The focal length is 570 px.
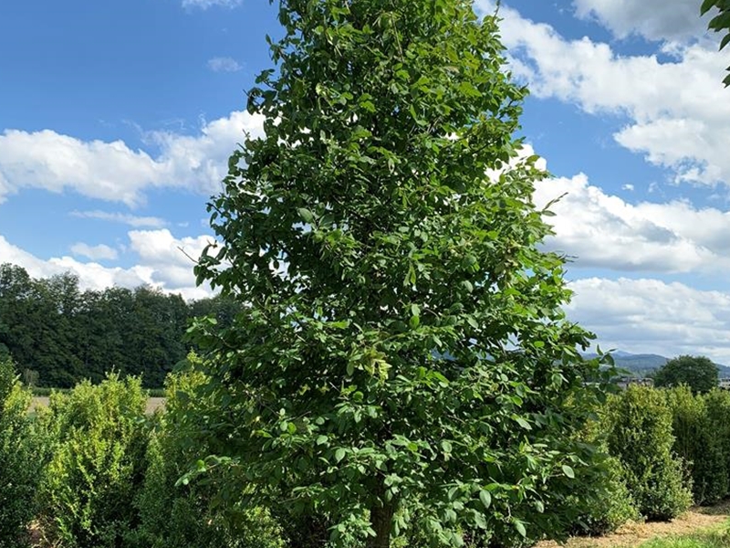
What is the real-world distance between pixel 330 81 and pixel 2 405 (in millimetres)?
4127

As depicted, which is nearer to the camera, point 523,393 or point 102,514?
point 523,393

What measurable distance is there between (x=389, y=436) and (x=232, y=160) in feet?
6.24

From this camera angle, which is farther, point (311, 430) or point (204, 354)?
point (204, 354)

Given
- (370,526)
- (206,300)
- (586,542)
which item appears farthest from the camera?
(206,300)

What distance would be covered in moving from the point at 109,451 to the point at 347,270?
12.4 ft

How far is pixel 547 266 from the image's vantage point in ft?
10.9

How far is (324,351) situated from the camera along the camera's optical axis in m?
3.08

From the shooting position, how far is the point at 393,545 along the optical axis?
5.37m

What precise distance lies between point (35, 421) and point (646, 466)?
9641mm

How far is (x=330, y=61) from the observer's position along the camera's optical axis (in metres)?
3.45

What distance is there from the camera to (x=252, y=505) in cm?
315

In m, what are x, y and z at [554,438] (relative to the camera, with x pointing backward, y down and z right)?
(-3.18, 0.92, 1.05)

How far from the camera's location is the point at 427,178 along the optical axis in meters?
3.35

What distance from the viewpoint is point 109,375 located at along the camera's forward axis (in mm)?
7527

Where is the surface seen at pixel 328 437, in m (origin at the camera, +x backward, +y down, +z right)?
(-2.75, 0.79, -0.17)

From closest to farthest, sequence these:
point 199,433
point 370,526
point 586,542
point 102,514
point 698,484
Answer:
point 370,526 → point 199,433 → point 102,514 → point 586,542 → point 698,484

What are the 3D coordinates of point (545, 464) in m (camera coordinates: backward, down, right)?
(-2.92, 0.97, 0.92)

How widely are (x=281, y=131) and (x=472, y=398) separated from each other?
1.92 metres

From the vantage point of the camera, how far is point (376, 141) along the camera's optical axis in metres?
3.44

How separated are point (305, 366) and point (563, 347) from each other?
4.78 ft

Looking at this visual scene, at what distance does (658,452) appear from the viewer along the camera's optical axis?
9438 mm

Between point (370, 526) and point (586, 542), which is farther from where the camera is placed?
point (586, 542)
